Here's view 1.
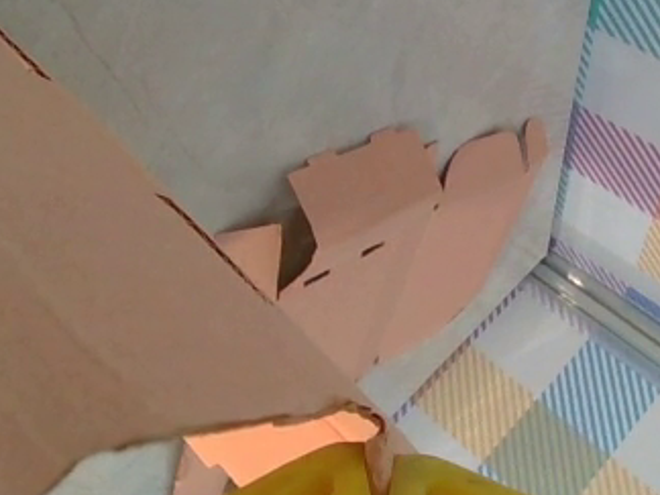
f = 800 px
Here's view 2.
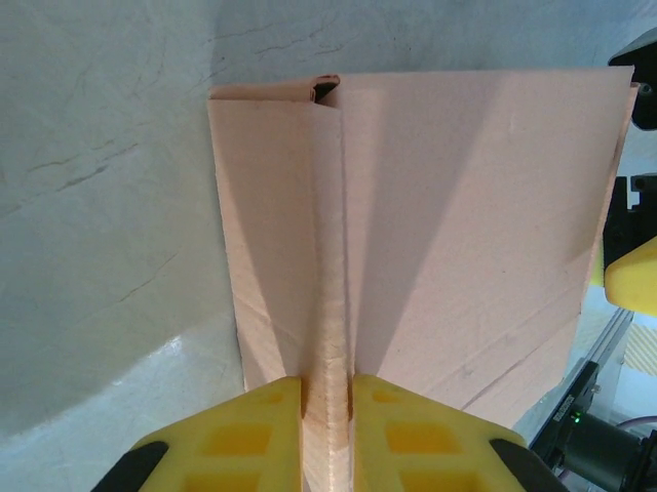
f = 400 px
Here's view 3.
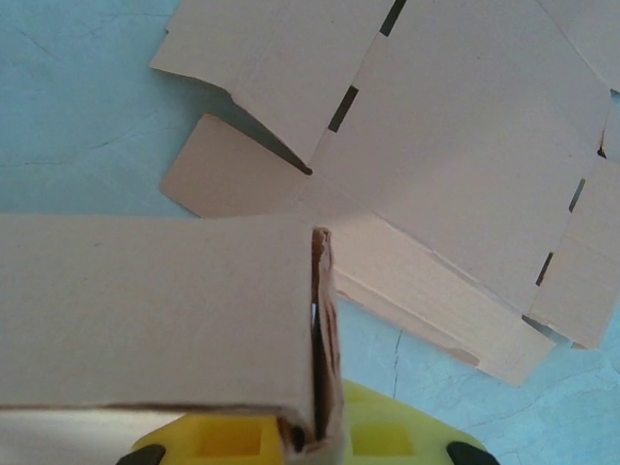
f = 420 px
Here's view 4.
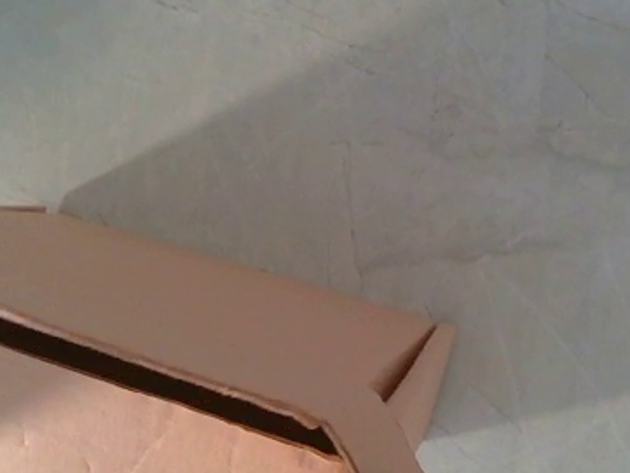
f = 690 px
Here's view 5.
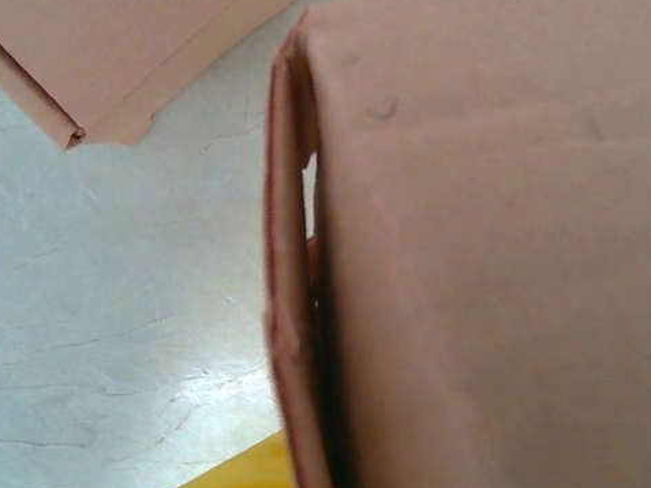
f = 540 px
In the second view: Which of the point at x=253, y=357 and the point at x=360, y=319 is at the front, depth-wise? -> That would be the point at x=360, y=319.
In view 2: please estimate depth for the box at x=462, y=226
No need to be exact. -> Close to 10 centimetres.
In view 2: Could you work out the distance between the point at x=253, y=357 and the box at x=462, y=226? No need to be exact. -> That's roughly 6 centimetres.
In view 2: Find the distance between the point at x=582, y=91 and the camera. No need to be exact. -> About 12 centimetres.
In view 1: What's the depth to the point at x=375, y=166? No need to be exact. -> That's 42 centimetres.
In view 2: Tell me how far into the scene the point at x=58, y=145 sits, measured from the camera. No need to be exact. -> It's about 8 centimetres away.
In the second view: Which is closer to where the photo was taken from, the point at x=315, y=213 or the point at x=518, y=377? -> The point at x=315, y=213 is in front.
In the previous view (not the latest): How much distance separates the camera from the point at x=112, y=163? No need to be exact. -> It's roughly 25 centimetres from the lens.
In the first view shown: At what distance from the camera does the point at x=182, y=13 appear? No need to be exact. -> Estimated at 28 centimetres.
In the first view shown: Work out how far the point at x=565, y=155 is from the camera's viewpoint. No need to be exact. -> It's 72 centimetres away.
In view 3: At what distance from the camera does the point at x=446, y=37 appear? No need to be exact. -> Roughly 18 centimetres from the viewpoint.
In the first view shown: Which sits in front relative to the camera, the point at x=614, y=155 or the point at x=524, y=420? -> The point at x=614, y=155 sits closer.
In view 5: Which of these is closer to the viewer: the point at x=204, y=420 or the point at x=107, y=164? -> The nearer one is the point at x=107, y=164.
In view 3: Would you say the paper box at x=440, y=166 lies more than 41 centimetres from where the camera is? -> No
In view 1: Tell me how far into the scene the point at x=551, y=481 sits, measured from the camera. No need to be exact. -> Close to 77 centimetres.
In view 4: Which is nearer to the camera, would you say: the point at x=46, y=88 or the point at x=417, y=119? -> The point at x=417, y=119 is the nearer one.
